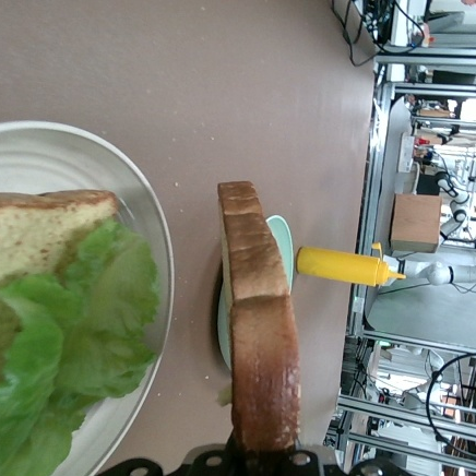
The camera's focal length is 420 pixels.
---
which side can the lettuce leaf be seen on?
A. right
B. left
B

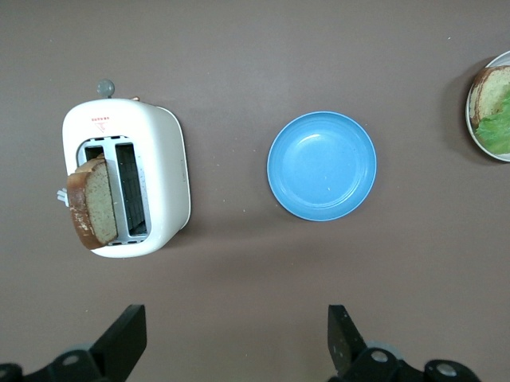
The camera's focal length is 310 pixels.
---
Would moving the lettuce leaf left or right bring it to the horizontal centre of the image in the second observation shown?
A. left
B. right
A

